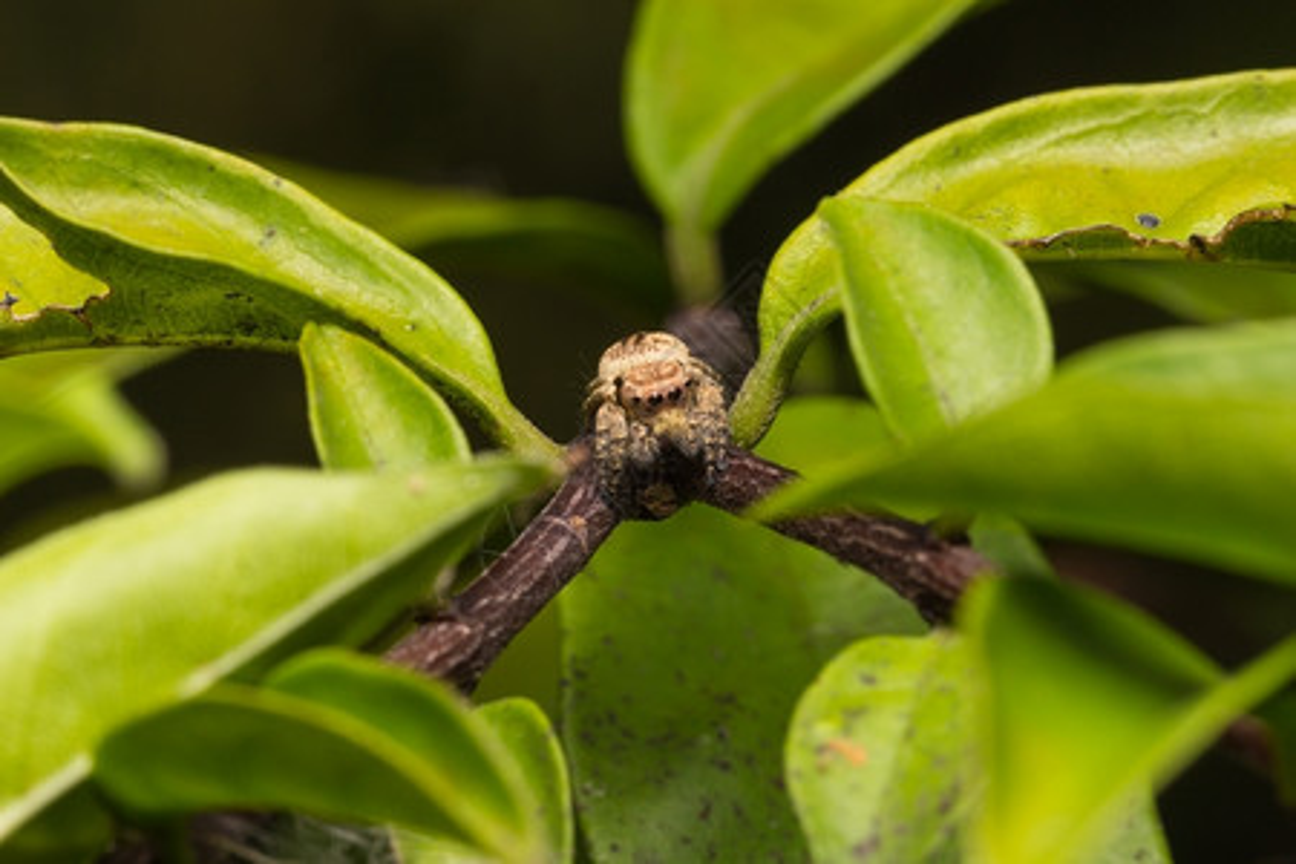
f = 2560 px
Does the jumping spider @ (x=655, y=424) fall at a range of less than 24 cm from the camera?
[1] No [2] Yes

[2] Yes

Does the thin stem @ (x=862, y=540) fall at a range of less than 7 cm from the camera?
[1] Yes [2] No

[2] No

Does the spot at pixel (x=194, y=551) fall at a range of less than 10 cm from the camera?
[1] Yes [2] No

[1] Yes

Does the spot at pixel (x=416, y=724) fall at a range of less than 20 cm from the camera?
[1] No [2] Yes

[2] Yes

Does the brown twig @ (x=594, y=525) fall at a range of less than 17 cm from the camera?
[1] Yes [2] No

[1] Yes

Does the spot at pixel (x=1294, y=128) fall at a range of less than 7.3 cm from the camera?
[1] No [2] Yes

[1] No

